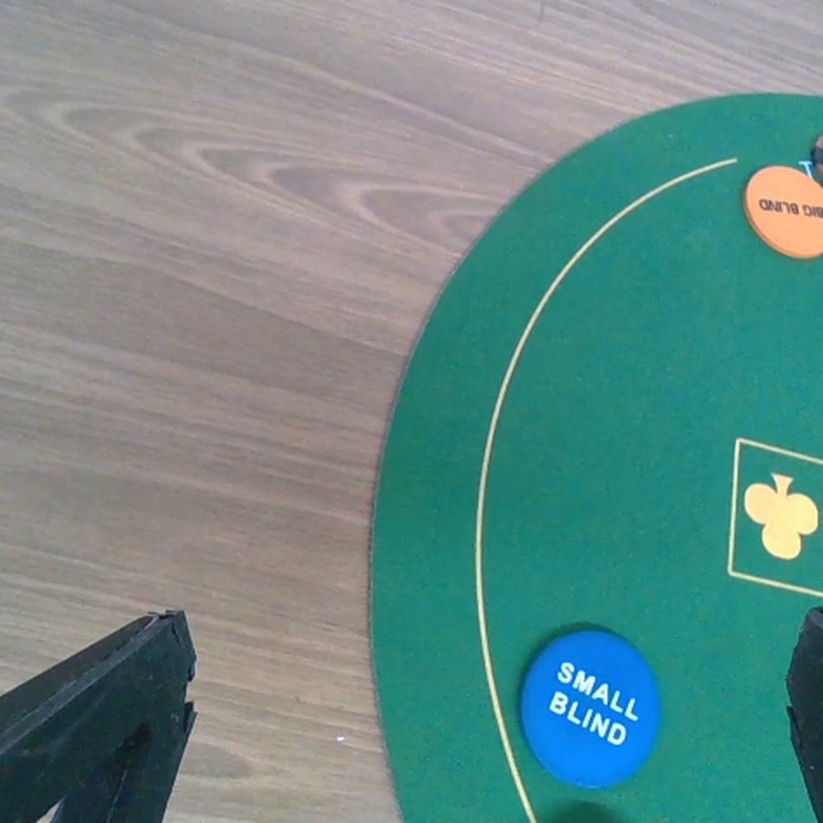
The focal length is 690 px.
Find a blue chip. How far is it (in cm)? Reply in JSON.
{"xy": [592, 691], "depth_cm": 22.6}
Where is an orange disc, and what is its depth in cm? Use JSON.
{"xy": [792, 213], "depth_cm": 31.9}
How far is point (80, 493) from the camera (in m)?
0.217
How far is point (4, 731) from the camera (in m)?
0.060
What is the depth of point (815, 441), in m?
0.283
